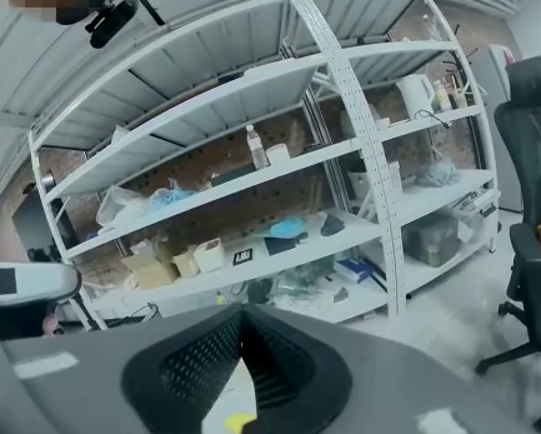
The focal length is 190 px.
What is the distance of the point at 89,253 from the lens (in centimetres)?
151.2

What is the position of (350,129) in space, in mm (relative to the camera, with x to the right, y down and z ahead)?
(545, -574, 1164)

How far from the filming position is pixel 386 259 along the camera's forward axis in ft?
2.861

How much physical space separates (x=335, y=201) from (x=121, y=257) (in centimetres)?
190.8

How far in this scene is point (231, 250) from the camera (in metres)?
1.147

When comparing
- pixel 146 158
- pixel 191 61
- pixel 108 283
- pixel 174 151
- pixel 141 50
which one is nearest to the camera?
pixel 141 50

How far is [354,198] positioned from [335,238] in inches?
24.61

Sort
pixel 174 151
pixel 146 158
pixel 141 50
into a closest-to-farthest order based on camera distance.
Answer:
pixel 141 50, pixel 146 158, pixel 174 151

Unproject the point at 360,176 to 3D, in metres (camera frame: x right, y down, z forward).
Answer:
(0.589, -0.254, 1.177)

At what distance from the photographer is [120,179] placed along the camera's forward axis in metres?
1.257

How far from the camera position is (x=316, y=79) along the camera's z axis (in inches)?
34.23

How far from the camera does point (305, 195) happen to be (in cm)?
141.8

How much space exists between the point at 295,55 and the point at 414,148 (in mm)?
1191

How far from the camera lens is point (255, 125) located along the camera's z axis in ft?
4.286

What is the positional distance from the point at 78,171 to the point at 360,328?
1837mm

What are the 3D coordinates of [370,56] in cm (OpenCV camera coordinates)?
(55.3, -82.1, 76.1)

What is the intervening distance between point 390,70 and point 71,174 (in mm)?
2157

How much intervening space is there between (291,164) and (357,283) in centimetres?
81.9

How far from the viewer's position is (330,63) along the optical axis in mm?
683

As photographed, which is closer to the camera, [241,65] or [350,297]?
[350,297]

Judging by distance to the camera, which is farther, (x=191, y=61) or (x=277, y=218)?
(x=277, y=218)

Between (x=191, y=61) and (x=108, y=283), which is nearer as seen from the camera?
(x=191, y=61)

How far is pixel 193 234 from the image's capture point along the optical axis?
147.4 cm
